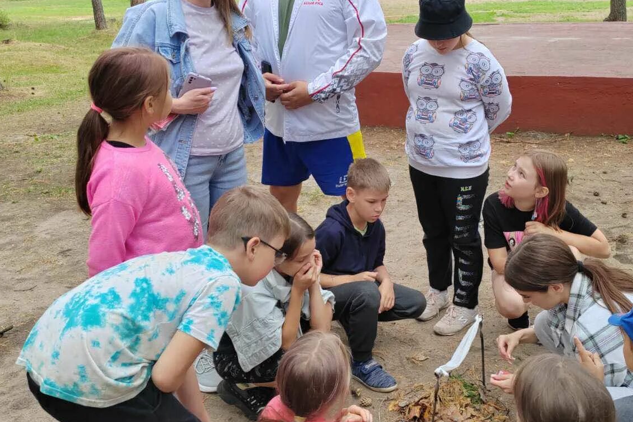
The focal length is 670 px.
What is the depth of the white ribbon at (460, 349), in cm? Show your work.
Endpoints: (482, 318), (438, 377)
Actual span ≈ 24.1 cm
Span in pixels = √((482 - 438)² + (377 - 318)²) = 74 px
Distance from the camera = focal length × actual span / span in pixels = 670 × 24.1 / 74 = 218.2 cm
